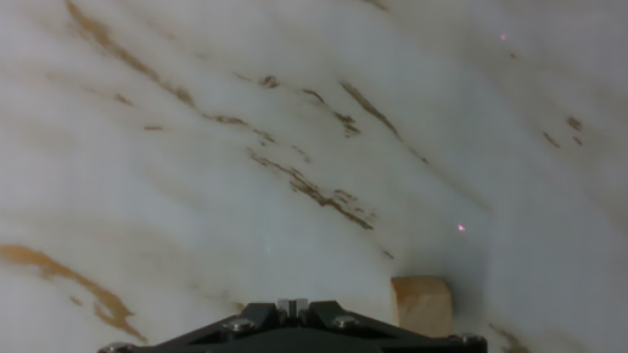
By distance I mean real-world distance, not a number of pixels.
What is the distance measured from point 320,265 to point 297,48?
134mm

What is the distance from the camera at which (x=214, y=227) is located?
33.8cm

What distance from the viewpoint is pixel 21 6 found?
32.0 cm

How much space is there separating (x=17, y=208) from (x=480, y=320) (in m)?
0.292

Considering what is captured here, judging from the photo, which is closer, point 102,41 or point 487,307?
point 102,41

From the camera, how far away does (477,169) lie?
1.101ft

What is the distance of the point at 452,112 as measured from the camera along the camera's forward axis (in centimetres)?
33.1

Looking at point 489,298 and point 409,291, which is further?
point 489,298

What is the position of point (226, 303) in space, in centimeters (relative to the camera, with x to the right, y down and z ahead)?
(-5.4, 7.9, 34.3)

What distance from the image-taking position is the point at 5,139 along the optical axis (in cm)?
33.0

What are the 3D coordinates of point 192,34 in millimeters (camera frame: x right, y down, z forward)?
(-72, -84, 323)

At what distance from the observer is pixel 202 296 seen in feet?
1.124

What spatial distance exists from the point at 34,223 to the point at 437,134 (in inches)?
9.90

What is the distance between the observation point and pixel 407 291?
1.058 ft

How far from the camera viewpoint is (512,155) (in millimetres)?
335

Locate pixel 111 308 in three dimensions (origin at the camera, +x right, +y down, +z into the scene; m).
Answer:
(-0.126, 0.082, 0.343)

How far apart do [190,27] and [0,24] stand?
0.113 metres

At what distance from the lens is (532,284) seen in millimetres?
344

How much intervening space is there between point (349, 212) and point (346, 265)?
0.110 feet

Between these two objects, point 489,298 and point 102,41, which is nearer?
point 102,41

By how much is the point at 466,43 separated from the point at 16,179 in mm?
283
